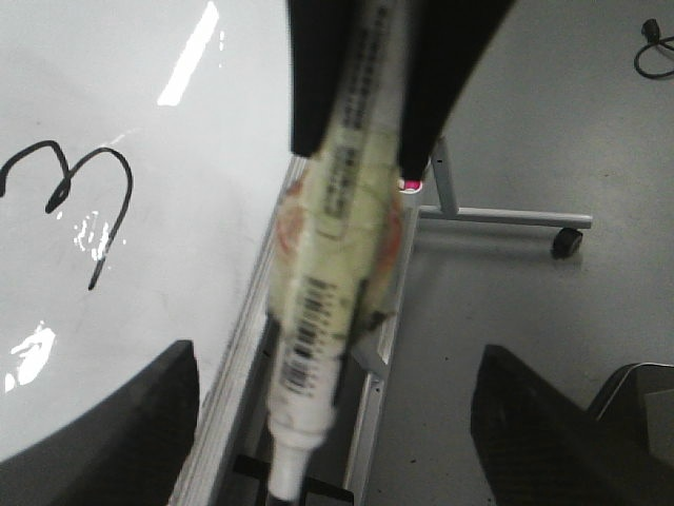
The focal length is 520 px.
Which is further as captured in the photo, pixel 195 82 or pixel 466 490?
pixel 466 490

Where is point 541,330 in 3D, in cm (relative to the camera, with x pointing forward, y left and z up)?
(108.0, -42.2, -20.4)

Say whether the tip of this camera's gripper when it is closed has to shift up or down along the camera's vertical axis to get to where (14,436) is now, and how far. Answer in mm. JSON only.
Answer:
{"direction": "down", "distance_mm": 55}

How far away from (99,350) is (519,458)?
218mm

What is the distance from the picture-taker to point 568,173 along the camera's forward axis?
1247 millimetres

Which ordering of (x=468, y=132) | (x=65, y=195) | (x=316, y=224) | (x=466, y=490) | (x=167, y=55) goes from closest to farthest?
1. (x=316, y=224)
2. (x=65, y=195)
3. (x=167, y=55)
4. (x=466, y=490)
5. (x=468, y=132)

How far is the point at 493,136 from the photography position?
4.455 feet

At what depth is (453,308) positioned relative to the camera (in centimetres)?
115.6

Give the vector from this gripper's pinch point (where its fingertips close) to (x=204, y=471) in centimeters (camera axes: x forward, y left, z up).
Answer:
(14.5, 6.6, -8.7)

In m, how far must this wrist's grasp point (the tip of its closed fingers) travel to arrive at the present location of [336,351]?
0.016

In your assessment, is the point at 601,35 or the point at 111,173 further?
the point at 601,35

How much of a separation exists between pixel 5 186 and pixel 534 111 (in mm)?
1336

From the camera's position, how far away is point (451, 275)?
1.197 meters

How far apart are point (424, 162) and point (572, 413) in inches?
1.98

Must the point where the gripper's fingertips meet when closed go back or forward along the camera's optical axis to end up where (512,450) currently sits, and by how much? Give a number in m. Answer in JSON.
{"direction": "back", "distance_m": 0.022}

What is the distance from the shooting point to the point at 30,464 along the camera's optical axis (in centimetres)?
6.7

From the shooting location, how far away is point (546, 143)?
4.283 ft

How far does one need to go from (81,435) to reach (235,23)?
12.56 inches

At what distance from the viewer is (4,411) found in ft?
0.739

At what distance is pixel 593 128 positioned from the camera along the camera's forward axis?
1294 millimetres

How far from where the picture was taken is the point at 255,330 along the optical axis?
0.294m

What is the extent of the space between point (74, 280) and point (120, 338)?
0.036m

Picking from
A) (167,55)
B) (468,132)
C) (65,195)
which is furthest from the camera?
(468,132)

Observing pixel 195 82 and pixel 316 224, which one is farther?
pixel 195 82

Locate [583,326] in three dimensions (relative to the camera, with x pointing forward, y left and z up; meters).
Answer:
(1.062, -0.500, -0.191)

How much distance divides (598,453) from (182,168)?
0.266 metres

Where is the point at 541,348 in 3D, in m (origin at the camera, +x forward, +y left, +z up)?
(1.061, -0.414, -0.236)
